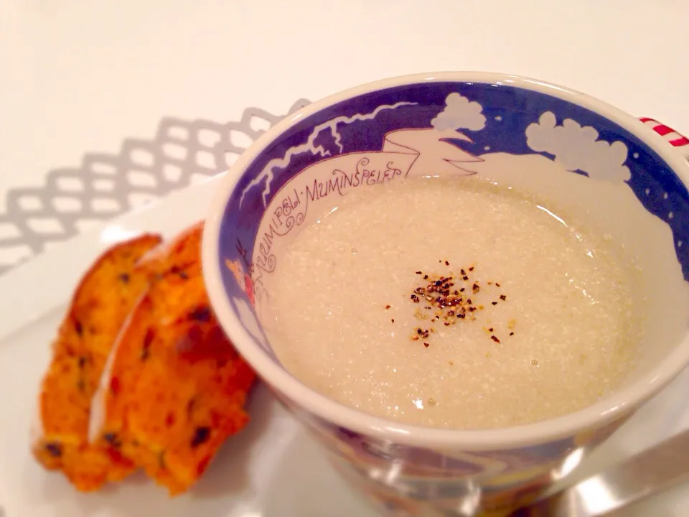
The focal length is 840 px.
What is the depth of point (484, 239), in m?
0.21
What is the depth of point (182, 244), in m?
0.21
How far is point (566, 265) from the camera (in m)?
0.20
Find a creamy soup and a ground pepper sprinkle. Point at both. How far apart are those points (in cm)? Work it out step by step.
Creamy soup: at (452, 306), depth: about 19.4 cm
Ground pepper sprinkle: at (447, 301), depth: about 19.4 cm
Gap across the image: about 0.2 cm
Depth gap = 19.4 - 19.4 = 0.0 cm
Straight-line distance = sqrt(gap across the image^2 + depth gap^2) = sqrt(0.2^2 + 0.0^2) = 0.2 cm
